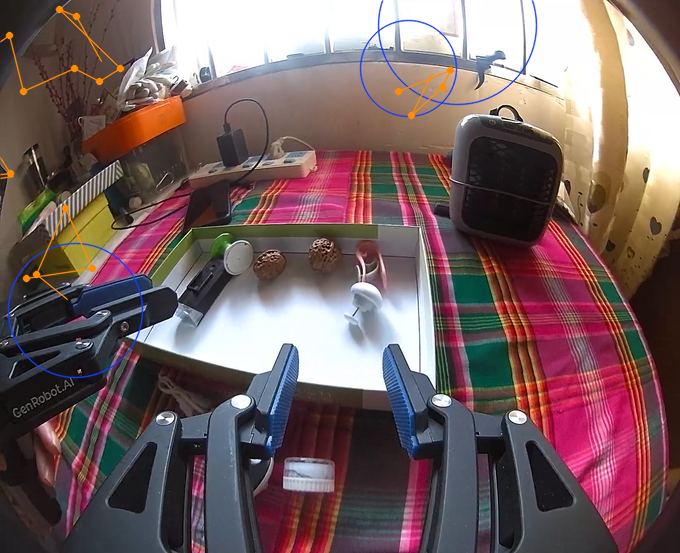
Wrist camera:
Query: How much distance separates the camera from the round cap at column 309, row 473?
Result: About 104 millimeters.
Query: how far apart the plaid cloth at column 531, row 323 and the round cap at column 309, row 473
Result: About 199 millimeters.
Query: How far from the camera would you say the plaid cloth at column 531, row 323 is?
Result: About 174 millimeters.
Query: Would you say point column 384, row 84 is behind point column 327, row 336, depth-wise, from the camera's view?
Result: Yes.
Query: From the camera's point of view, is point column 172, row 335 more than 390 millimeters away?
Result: No.
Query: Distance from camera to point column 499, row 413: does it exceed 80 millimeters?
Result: Yes.
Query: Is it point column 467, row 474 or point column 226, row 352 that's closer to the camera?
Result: Point column 467, row 474.
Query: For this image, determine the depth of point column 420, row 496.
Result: About 106 millimeters.
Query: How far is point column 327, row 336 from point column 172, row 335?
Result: About 141 millimeters.
